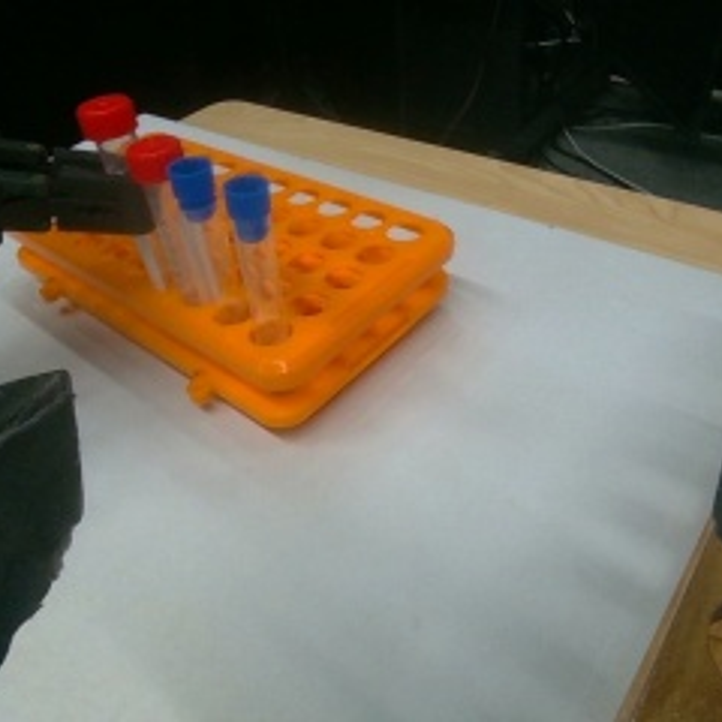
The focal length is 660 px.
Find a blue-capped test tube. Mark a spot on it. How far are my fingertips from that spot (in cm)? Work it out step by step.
Where the fingertips would meet: pixel (381, 398), depth ≈ 11.2 cm
Blue-capped test tube: pixel (248, 203), depth ≈ 22.0 cm
Forward = object depth - fingertip depth = 22.0 - 11.2 = 10.8 cm
Right of the fingertips ≈ -3.6 cm
Down from the fingertips ≈ -5.9 cm
Total distance = sqrt(forward^2 + right^2 + down^2) = sqrt(10.8^2 + (-3.6)^2 + (-5.9)^2) = 12.8 cm
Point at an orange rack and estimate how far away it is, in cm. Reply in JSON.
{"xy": [365, 251], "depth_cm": 30.3}
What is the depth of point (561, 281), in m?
0.344
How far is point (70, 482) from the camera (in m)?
0.083
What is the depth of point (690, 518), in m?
0.234
